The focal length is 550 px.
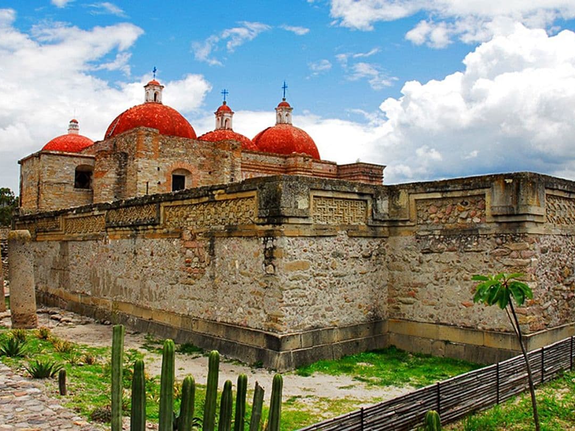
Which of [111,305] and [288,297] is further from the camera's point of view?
[111,305]

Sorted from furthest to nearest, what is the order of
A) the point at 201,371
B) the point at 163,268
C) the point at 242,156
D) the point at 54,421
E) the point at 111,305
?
1. the point at 242,156
2. the point at 111,305
3. the point at 163,268
4. the point at 201,371
5. the point at 54,421

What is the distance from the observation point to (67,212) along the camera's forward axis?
1587cm

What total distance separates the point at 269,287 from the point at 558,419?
4.19 metres

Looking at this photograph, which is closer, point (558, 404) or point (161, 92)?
point (558, 404)

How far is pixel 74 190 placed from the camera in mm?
24796

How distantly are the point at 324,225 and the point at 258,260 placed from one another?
1.22m

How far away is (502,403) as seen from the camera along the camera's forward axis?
650 centimetres

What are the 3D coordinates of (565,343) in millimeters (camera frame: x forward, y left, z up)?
(7704, -3870, -1787)

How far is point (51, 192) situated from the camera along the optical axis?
79.1 ft

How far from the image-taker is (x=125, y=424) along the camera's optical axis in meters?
5.64

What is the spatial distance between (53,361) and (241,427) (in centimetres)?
526

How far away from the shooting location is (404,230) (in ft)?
32.0

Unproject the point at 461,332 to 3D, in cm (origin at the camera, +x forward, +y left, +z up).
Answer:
(883, -278, -186)

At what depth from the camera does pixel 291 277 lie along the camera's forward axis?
8407mm

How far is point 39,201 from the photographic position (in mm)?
23980

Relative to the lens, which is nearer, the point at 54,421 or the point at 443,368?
the point at 54,421

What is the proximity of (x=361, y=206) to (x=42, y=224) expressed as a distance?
1245 cm

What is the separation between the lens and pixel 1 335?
10.4 metres

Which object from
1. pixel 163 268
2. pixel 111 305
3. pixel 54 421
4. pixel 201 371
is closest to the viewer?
pixel 54 421

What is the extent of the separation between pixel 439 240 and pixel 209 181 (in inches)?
688

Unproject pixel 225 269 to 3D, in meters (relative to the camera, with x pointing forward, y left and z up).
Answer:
(9.41, 1.05, -0.92)

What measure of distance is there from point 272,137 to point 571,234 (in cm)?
2357
